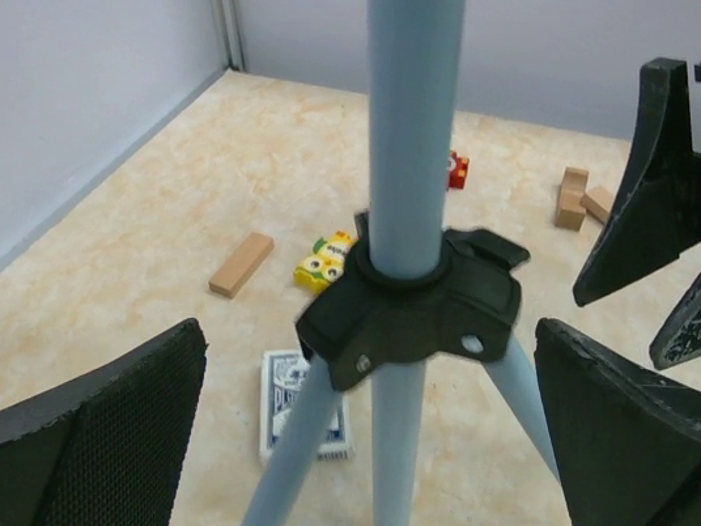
If the image gets a direction arrow showing which way the gripper must move to reach the wooden block @ (232,276), does it point right or left?
Answer:
Left
Is the wooden block @ (232,276) most distant from the left or right edge of the photo?
Answer:
Right
From the camera's view, which way would the yellow owl block @ (321,267) have to be slid to move it away from the gripper, right or left?
Answer:
Left
